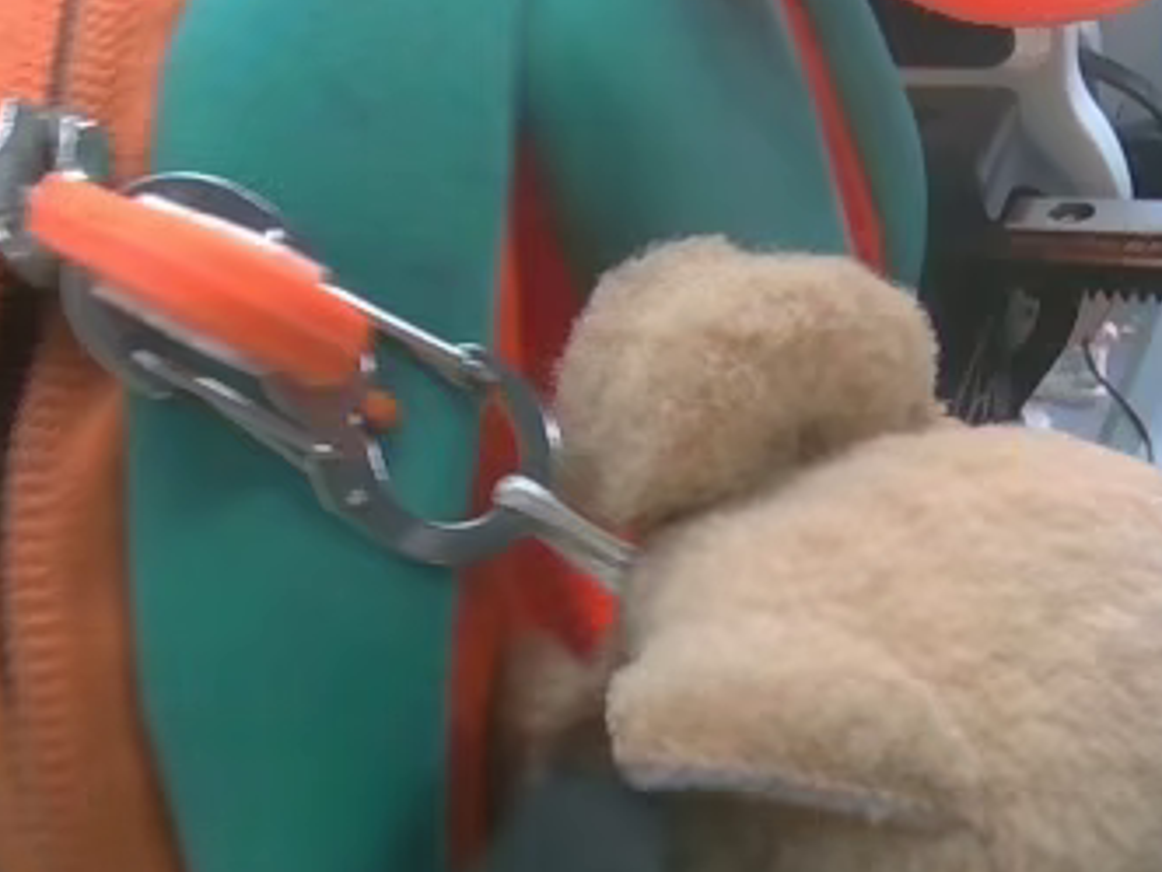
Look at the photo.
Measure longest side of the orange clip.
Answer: 0.8 in
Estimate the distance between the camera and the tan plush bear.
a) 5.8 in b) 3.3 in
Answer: b
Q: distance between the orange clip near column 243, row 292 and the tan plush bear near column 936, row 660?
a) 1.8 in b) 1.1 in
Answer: a
